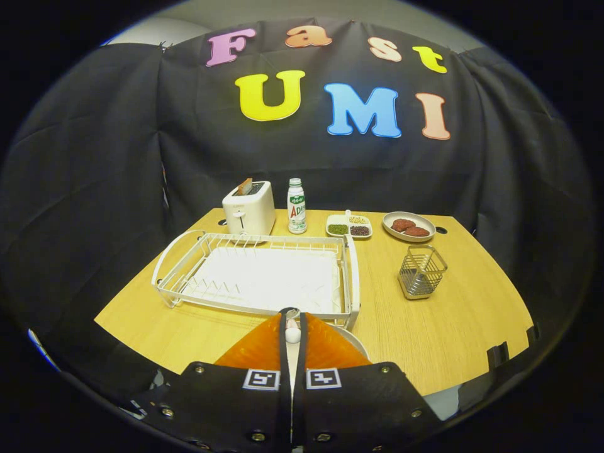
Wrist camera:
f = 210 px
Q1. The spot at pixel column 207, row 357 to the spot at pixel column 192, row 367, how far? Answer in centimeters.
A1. 27.4 centimeters or so.

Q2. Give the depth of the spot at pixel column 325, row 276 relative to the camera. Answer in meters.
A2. 0.453 meters.

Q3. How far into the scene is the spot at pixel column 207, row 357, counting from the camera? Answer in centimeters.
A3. It's 24.0 centimeters away.

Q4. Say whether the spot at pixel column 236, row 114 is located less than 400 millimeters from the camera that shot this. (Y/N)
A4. N

